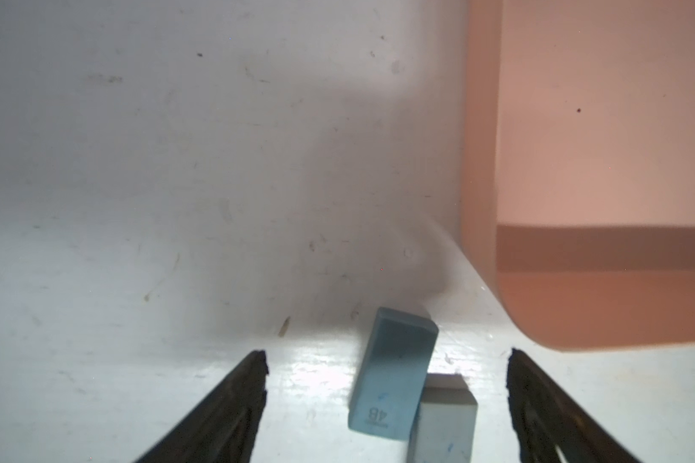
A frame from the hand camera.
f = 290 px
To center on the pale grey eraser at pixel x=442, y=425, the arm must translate right.
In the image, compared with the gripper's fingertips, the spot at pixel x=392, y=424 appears lower.
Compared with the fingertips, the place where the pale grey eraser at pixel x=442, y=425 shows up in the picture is lower.
